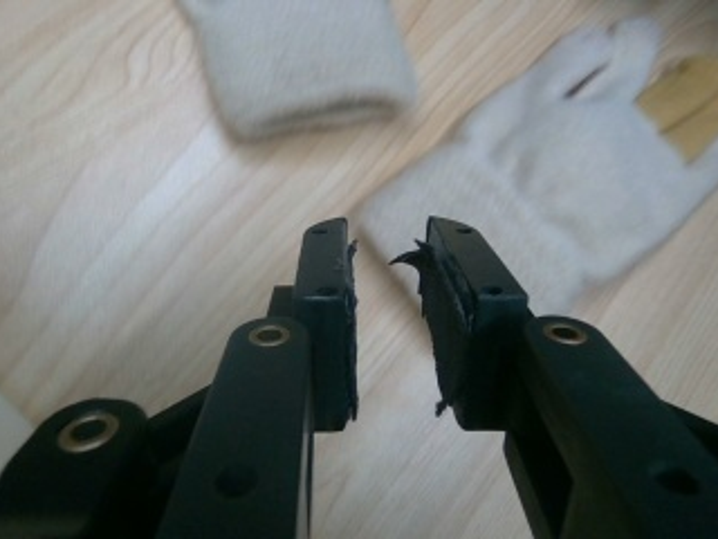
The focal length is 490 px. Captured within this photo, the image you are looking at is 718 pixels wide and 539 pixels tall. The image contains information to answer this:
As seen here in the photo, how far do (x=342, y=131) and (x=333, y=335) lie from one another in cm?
12.6

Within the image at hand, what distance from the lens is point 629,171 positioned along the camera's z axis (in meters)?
0.189

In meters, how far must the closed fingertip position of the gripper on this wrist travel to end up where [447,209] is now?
0.073

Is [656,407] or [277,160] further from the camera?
[277,160]

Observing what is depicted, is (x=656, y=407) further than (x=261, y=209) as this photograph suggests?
No

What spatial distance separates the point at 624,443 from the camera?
55mm

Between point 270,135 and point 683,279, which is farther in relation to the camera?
point 683,279

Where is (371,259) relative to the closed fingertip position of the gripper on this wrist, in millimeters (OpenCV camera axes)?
(1, 1, 71)

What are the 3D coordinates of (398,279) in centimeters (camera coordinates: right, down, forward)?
(1.4, 0.4, 17.7)

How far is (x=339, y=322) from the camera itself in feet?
0.274

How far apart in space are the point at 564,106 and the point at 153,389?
181mm

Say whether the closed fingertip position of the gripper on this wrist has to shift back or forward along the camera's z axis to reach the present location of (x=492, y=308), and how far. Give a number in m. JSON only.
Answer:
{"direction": "back", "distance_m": 0.027}

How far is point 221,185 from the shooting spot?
0.174m

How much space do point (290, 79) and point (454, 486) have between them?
0.151 meters

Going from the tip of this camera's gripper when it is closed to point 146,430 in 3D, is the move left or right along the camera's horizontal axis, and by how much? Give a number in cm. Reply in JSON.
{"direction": "left", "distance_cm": 3.1}

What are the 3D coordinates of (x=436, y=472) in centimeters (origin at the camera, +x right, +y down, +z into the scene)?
(2.6, 6.8, 16.3)

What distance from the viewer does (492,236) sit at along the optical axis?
0.171m

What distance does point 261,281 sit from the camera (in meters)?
0.167

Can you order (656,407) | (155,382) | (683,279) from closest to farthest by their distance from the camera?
(656,407)
(155,382)
(683,279)

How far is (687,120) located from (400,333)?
0.544ft

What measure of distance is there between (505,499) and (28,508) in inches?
6.03

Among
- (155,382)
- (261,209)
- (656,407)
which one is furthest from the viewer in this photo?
(261,209)

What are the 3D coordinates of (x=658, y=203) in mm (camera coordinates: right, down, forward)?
(120, -27, 196)

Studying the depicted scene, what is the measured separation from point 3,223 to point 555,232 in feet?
0.605

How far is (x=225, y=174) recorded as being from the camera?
0.175 m

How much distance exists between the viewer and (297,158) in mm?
184

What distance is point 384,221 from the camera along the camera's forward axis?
169mm
